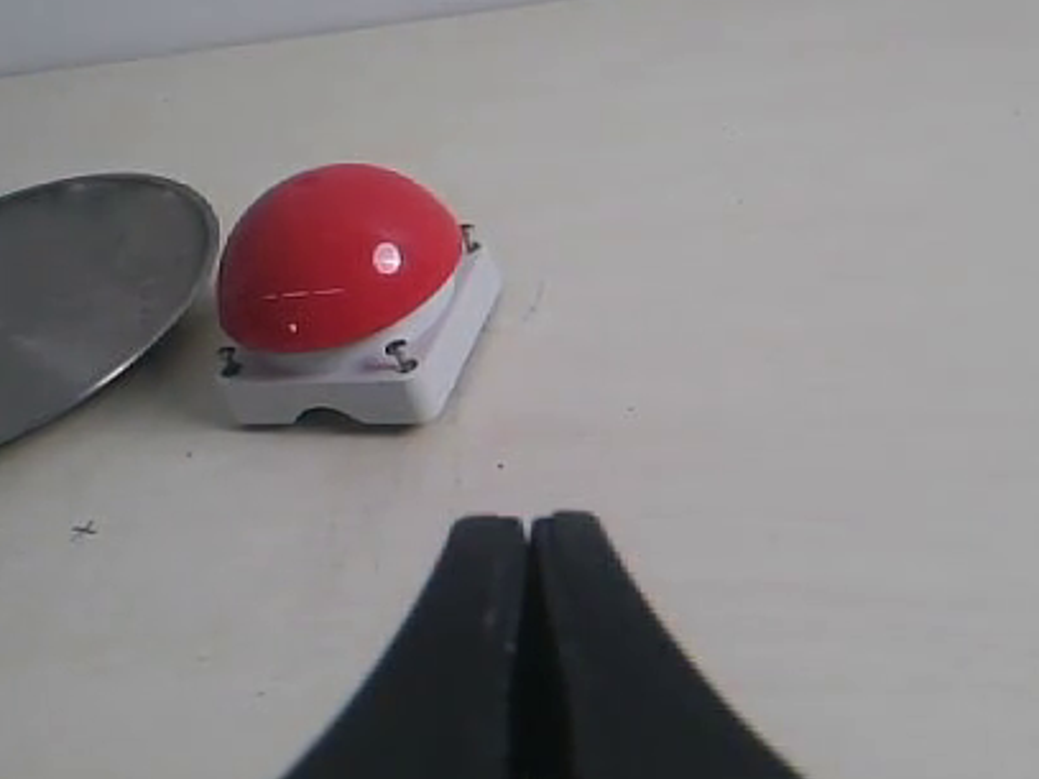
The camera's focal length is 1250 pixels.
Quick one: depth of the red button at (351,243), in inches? About 17.2 in.
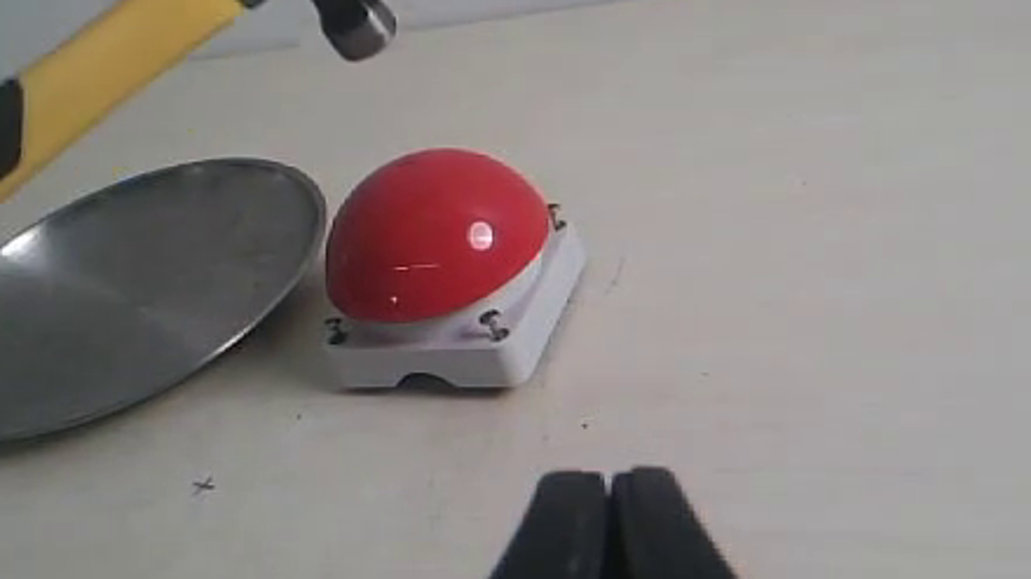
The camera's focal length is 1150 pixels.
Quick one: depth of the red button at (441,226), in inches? About 17.2 in.
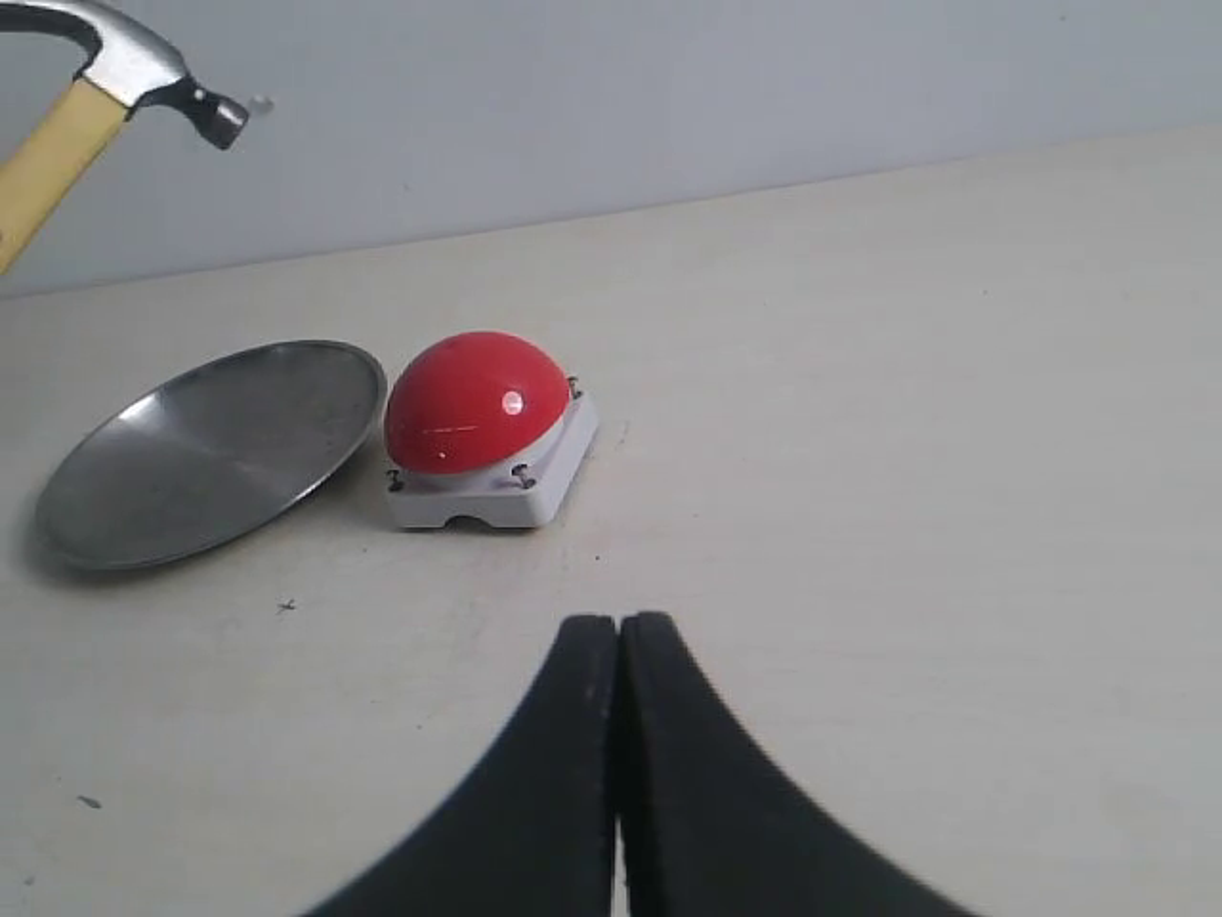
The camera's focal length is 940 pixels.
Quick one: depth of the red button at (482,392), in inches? About 17.2 in.
